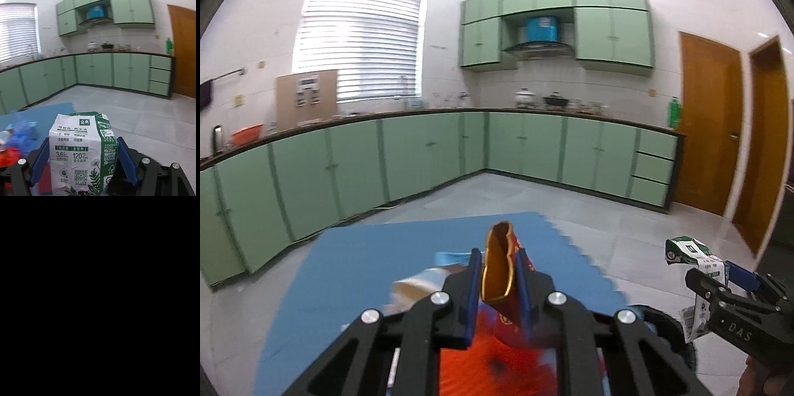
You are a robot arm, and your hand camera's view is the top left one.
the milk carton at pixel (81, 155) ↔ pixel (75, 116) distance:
6.5 cm
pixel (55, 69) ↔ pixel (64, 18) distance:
153.4 cm
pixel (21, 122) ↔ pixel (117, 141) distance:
26.7 cm
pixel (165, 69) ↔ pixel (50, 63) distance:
211.0 cm
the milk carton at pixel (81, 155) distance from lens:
9.7 cm
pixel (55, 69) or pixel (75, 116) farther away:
pixel (55, 69)
